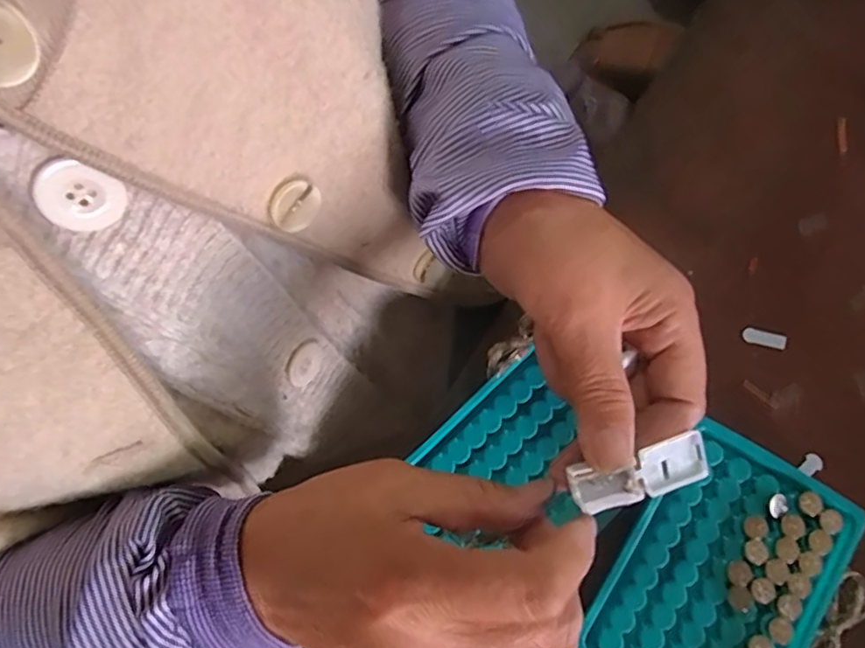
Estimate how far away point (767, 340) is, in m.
0.329
